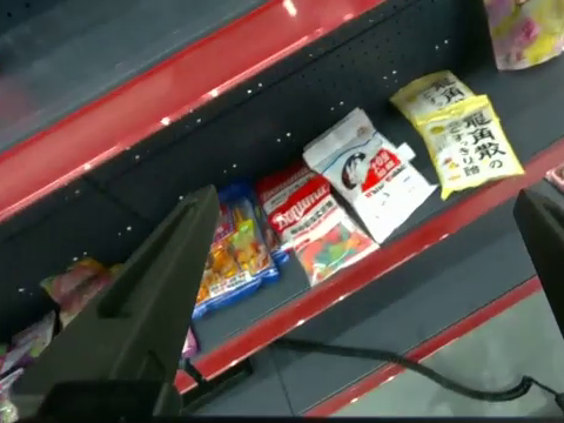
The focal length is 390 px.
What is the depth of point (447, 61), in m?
0.794
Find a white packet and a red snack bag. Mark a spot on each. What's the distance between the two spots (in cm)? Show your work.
White packet: pixel (383, 187), depth ≈ 65.5 cm
Red snack bag: pixel (313, 225), depth ≈ 65.4 cm
Gap in the image plane ≈ 13.5 cm
Depth gap = 65.5 - 65.4 = 0.1 cm
Straight-line distance = √(gap in the image plane² + depth gap²) = √(13.5² + 0.1²) = 13.5 cm
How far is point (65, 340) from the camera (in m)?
0.072
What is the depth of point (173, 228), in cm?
10.1
